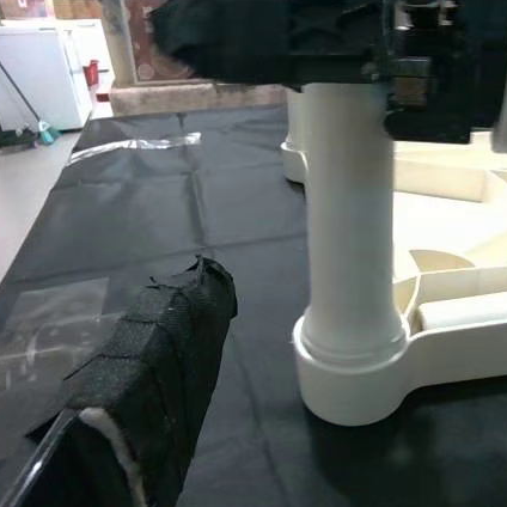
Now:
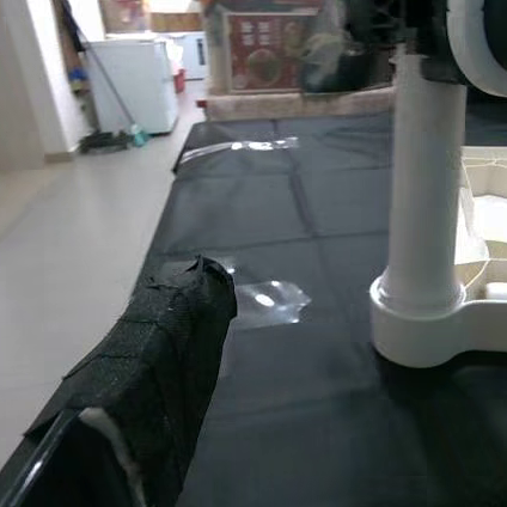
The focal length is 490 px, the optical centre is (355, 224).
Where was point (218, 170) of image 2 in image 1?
[105, 173]
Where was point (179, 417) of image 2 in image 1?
on the gripper
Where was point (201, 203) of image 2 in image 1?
[80, 214]
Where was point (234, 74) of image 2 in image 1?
[138, 64]
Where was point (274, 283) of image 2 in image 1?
hidden
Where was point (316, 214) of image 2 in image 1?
[212, 220]
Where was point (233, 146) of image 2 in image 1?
[127, 145]
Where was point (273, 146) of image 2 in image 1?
[172, 144]
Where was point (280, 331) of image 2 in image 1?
hidden
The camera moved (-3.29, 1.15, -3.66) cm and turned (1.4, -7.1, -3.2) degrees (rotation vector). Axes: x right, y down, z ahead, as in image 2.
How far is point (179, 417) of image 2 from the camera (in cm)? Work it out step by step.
Match in image 1: it moves with the camera, so can't triangulate
Depth by eye ≈ 7.3 cm
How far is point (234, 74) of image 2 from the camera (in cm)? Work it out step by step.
Match in image 1: (138, 64)
Lens distortion: small
Corrected for the turn = (138, 64) rotated by (-1.4, 7.1, 3.2) degrees = (217, 74)
Shift in x = 217 - 234 = -17 px
Pixels from centre = 217 - 355 = -138 px
Depth = (focal length * move right - pixels from centre * move ahead) / shift = (490 * (-3.29) - (-138) * (-3.66)) / (-17) = (-1612.1 - 505.08) / (-17) = -2117.18 / (-17) = 124.5 cm
